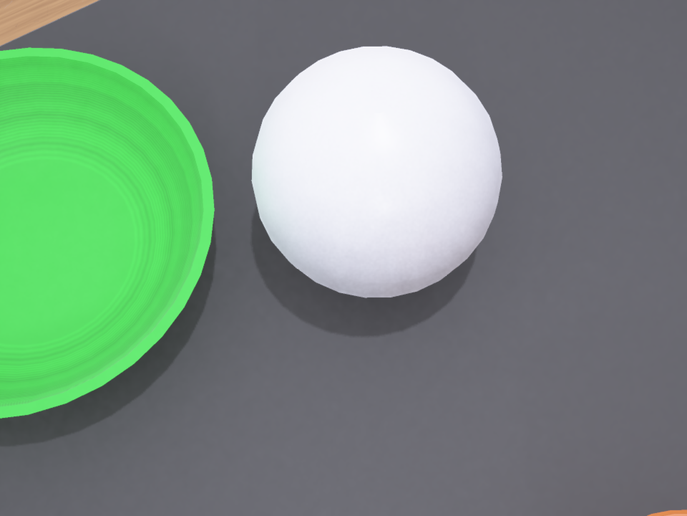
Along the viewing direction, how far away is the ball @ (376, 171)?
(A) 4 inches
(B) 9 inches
B
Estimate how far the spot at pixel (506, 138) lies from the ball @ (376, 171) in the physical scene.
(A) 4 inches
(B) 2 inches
A
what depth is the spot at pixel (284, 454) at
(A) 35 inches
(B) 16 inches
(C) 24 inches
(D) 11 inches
D
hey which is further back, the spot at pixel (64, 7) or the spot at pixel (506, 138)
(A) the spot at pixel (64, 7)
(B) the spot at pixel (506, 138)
A
